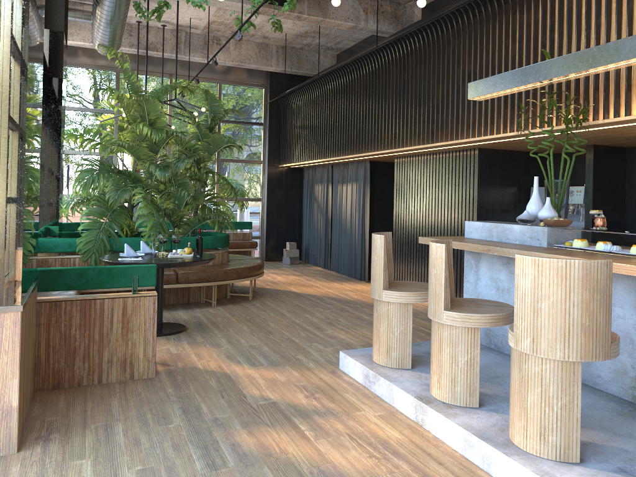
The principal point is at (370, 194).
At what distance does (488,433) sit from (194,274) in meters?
4.59

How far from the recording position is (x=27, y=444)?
9.89ft

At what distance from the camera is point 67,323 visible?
3894mm

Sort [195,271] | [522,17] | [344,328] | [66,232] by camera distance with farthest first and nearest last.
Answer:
[66,232]
[195,271]
[344,328]
[522,17]

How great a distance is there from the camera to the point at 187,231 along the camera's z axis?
301 inches

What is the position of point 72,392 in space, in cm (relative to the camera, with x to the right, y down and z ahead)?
(-205, 137, 380)

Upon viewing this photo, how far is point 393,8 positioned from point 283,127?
419 centimetres

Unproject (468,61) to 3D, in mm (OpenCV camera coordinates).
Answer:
(1069, -1450, 6030)

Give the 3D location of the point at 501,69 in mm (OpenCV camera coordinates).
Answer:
(1327, -1270, 5597)

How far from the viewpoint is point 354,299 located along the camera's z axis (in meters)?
7.58

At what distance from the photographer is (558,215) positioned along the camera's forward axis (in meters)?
4.44

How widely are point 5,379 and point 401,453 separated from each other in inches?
83.7

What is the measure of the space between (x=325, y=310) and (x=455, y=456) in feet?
12.8

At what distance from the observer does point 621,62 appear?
142 inches

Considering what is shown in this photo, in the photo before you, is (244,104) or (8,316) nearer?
(8,316)

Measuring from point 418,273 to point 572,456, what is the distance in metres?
5.18

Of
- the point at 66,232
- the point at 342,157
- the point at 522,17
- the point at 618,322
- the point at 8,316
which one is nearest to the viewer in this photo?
the point at 8,316

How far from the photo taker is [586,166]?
6057 mm

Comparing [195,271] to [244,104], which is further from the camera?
[244,104]

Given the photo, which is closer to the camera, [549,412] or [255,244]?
[549,412]

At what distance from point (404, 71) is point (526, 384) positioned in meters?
5.25

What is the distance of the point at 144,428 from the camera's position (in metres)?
3.25

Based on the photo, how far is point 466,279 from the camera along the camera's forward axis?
16.4 feet
